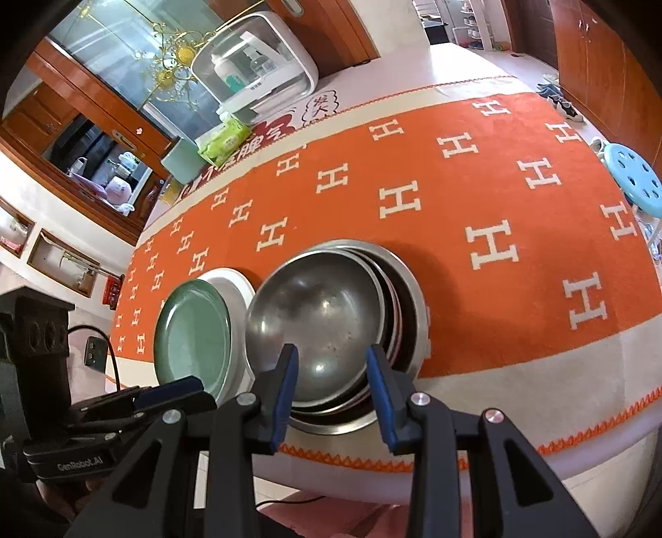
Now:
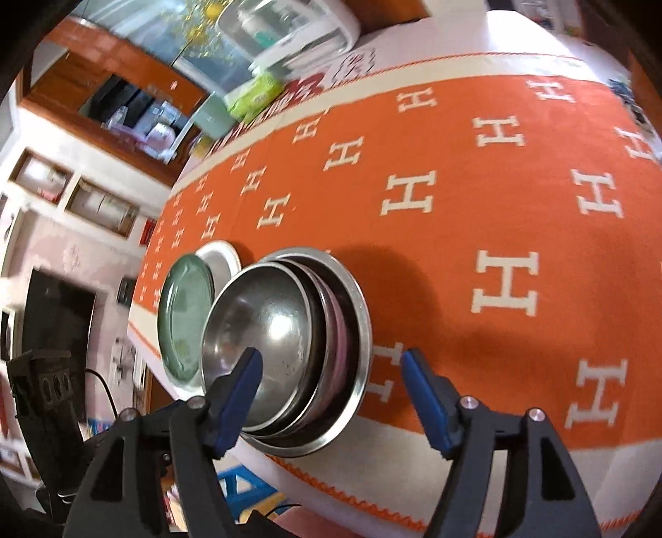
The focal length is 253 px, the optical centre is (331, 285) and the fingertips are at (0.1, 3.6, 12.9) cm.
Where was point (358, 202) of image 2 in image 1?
[358, 212]
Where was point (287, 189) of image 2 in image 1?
[282, 213]
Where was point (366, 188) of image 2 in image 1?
[361, 201]
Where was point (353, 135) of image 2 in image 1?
[337, 163]
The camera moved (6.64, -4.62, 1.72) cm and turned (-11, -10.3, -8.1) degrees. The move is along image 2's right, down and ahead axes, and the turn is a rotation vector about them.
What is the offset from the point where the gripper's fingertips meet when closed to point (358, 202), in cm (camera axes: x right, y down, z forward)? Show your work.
Match in image 1: (358, 212)
Lens distortion: small
With the camera's turn undone = (358, 212) rotated by (11, 10.3, 8.1) degrees = (425, 160)
Disparity in x = 425 − 358 = 67 px
Pixels from centre = 425 − 331 = 94 px
Depth = (focal length × move right − pixels from centre × move ahead) ÷ disparity = (253 × 6.64 − 94 × 1.72) ÷ 67 = (1679.92 − 161.68) ÷ 67 = 1518.24 ÷ 67 = 22.7 cm
Right of the camera ≈ 2.5 cm
Down from the camera ≈ -7.7 cm
Offset = (right, down, depth) − fingertips = (2.5, -7.7, 22.7) − (0.1, 3.6, 12.9) = (2.4, -11.3, 9.8) cm
Between the fingers? no
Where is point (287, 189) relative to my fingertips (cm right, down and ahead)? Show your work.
Match in image 1: (282, 213)
Lens distortion: small
With the camera's turn undone = (282, 213) rotated by (11, 10.3, 8.1) degrees = (341, 155)
Disparity in x = 341 − 287 = 54 px
Pixels from centre = 341 − 331 = 10 px
Depth = (focal length × move right − pixels from centre × move ahead) ÷ disparity = (253 × 6.64 − 10 × 1.72) ÷ 54 = (1679.92 − 17.2) ÷ 54 = 1662.72 ÷ 54 = 30.8 cm
Right of the camera ≈ -5.7 cm
Down from the camera ≈ -12.4 cm
Offset = (right, down, depth) − fingertips = (-5.7, -12.4, 30.8) − (0.1, 3.6, 12.9) = (-5.8, -16.0, 17.9) cm
Between the fingers? no
